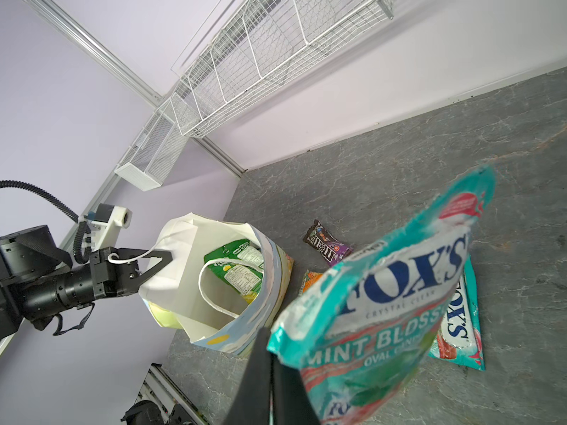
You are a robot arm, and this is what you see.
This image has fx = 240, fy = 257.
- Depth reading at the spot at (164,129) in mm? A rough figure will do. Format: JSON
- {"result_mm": 802}
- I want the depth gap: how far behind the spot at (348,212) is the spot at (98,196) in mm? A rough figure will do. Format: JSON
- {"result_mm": 106}
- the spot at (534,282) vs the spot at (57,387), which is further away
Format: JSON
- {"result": "spot at (57,387)"}
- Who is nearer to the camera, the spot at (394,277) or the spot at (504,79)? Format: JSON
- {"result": "spot at (394,277)"}
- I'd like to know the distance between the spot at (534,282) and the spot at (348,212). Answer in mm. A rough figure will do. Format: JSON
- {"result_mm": 297}
